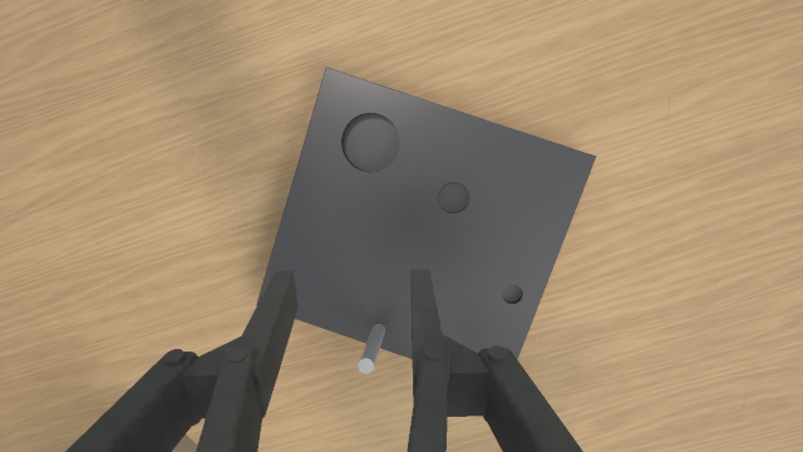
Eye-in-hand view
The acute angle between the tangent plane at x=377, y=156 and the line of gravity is 90 deg.
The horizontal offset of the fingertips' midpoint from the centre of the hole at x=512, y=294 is 0.08 m.
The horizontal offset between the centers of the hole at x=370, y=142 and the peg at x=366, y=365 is 0.11 m.
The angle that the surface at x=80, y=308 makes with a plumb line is 90 deg.
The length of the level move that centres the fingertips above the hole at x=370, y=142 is 0.05 m.
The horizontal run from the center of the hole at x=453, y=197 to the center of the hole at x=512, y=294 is 0.07 m.
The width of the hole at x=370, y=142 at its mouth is 0.03 m.
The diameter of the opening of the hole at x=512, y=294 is 0.01 m.
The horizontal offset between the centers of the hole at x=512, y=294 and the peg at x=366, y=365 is 0.08 m.
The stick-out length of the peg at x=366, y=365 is 0.05 m.
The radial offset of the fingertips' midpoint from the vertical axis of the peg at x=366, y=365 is 0.06 m.
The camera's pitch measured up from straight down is 9 deg.
